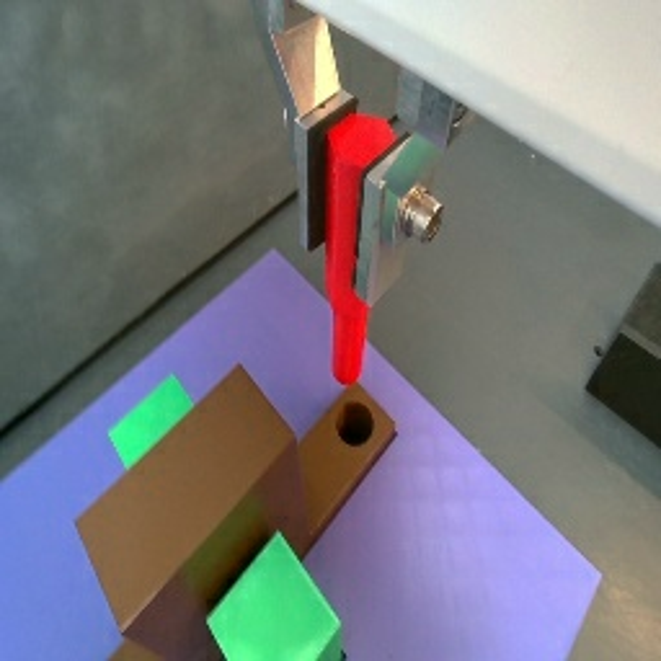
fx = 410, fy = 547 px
**How much more depth does point <40, 109> have than point <535, 633>?
A) 0.267 metres
B) 0.122 metres
C) 0.056 metres**
B) 0.122 metres

**Looking at this photo, what's the depth of point <362, 639>?
A) 0.167 metres
B) 0.302 metres**
A) 0.167 metres

**Depth of point <153, 47> from the viewer?
A) 0.214 metres
B) 0.498 metres
C) 0.326 metres**
C) 0.326 metres

**Does point <375, 89> or point <577, 295> sit farther from the camera?
A) point <577, 295>
B) point <375, 89>**
B) point <375, 89>

**Give me the depth of point <507, 148>.
A) 1.241 metres
B) 0.610 metres
C) 0.428 metres
D) 0.870 metres**
C) 0.428 metres

